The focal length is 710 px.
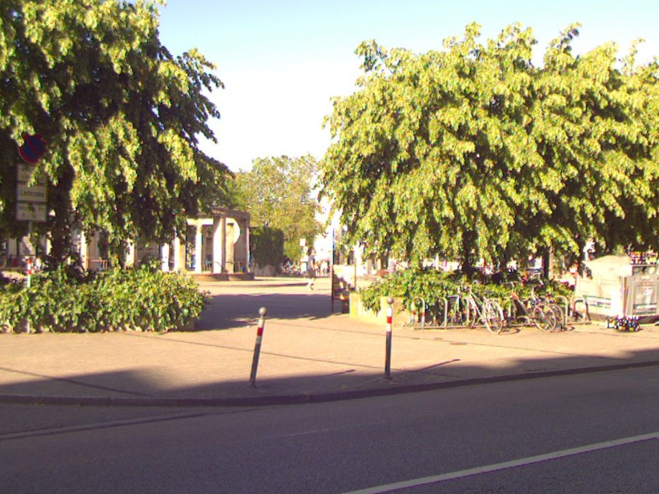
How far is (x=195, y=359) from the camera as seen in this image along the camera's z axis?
33.8 feet

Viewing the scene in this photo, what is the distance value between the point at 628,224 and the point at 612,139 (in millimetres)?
3197

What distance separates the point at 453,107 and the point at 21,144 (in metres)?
8.88

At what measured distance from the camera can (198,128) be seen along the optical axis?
14.9 meters

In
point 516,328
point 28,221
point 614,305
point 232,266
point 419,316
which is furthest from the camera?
point 232,266

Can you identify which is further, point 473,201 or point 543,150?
point 543,150

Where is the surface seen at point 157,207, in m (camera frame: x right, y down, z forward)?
(-3.40, -0.75, 13.79)

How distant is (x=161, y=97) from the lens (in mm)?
13524

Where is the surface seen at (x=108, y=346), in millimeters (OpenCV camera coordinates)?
(-3502, 1514, 11002)

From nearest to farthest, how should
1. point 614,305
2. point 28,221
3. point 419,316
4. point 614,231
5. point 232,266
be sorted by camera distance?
point 28,221, point 419,316, point 614,305, point 614,231, point 232,266

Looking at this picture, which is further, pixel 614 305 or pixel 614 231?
pixel 614 231

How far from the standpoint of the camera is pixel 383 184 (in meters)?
16.8

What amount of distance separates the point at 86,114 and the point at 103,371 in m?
6.17

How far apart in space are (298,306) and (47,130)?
8413 millimetres

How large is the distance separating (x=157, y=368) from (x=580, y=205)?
1224 centimetres

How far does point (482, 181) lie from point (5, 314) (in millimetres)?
10454

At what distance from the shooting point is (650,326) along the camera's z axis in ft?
53.7

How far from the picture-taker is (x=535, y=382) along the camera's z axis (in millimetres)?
9445

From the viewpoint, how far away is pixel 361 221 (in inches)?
634

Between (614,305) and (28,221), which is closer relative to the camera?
(28,221)

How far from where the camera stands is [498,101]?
16.9 meters

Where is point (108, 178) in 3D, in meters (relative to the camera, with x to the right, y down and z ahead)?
(-4.11, -1.22, 12.97)

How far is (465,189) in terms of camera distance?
15.1 m
